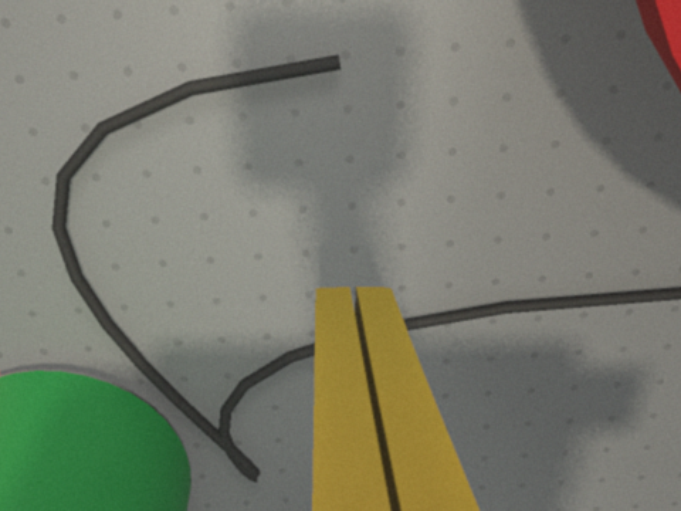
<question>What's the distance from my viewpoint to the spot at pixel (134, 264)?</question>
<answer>0.160 meters</answer>
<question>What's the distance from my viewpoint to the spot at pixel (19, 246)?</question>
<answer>0.156 meters</answer>
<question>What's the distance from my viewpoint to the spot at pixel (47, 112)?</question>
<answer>0.143 meters</answer>
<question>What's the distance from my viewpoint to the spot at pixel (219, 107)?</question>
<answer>0.144 meters</answer>
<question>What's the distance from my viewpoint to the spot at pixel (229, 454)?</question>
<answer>0.184 meters</answer>
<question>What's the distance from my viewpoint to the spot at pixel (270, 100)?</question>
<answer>0.144 meters</answer>
